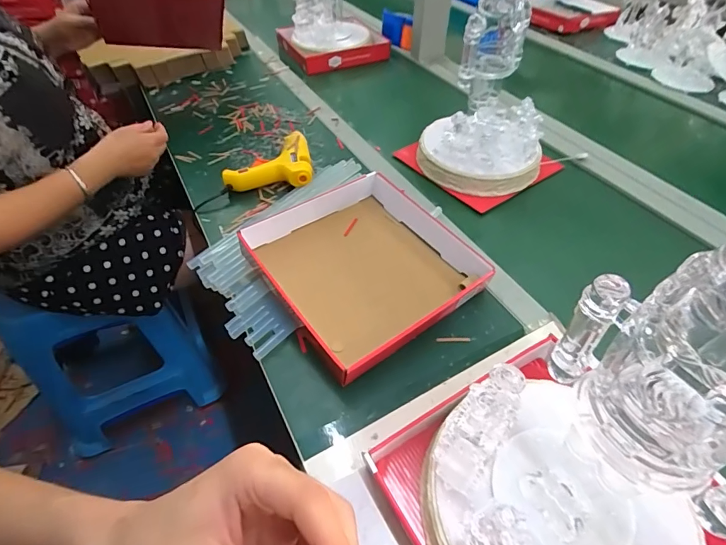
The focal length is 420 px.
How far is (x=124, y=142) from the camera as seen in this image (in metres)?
0.700

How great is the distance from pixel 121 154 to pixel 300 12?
2.041ft

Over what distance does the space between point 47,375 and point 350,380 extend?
0.889 m

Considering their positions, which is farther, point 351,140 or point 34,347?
point 34,347

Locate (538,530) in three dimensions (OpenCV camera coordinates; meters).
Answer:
(0.136, 0.199, 0.322)

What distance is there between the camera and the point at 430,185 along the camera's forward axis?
745 millimetres

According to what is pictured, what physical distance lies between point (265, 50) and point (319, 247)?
0.903 meters

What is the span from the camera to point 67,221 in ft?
2.328

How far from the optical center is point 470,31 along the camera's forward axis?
23.16 inches

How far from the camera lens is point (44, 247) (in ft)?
2.337

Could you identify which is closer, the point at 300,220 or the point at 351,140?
the point at 300,220

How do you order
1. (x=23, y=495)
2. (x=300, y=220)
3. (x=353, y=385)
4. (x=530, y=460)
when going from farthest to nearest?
(x=300, y=220), (x=353, y=385), (x=530, y=460), (x=23, y=495)

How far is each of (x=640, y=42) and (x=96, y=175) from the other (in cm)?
127.0

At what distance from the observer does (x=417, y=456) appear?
1.300 feet

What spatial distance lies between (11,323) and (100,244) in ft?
0.920

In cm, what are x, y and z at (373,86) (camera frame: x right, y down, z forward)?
(2.9, -51.1, 114.3)

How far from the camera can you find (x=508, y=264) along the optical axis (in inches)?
27.68

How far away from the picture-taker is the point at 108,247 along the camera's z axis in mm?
778

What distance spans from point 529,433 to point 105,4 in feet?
3.138

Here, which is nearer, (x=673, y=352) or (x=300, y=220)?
(x=673, y=352)

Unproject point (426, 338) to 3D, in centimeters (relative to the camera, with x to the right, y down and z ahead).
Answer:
(7.6, 7.9, 49.7)

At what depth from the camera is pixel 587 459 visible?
28.6cm

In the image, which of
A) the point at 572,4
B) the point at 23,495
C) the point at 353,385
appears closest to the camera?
the point at 23,495
